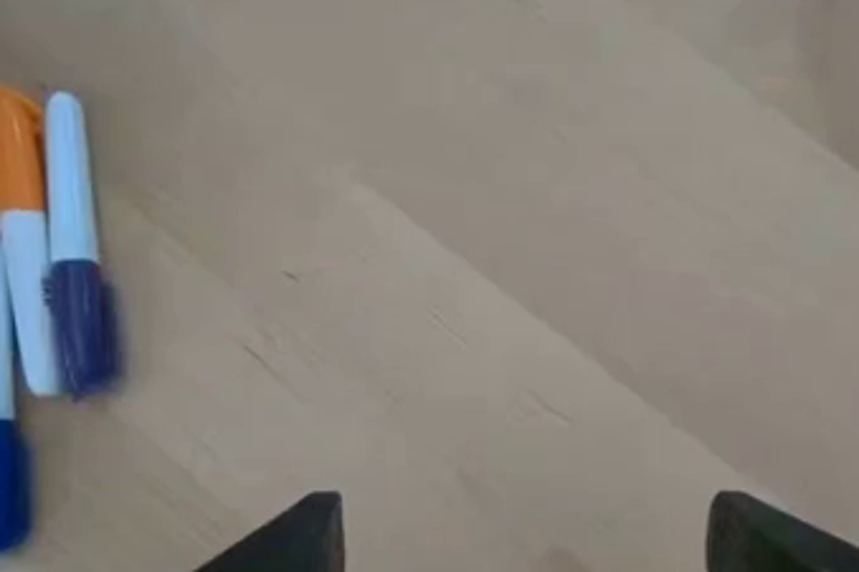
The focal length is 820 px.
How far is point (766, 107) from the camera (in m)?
0.240
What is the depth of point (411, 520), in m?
0.223
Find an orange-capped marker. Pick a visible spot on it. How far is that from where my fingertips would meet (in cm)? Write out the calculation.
Where the fingertips would meet: at (538, 537), depth ≈ 10.9 cm
Orange-capped marker: at (13, 110), depth ≈ 22.7 cm
Ahead = object depth - fingertip depth = 22.7 - 10.9 = 11.8 cm
Right of the fingertips ≈ -13.5 cm
Down from the fingertips ≈ -9.9 cm
Straight-line distance = √(ahead² + right² + down²) = √(11.8² + (-13.5)² + (-9.9)²) = 20.5 cm
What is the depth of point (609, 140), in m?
0.238
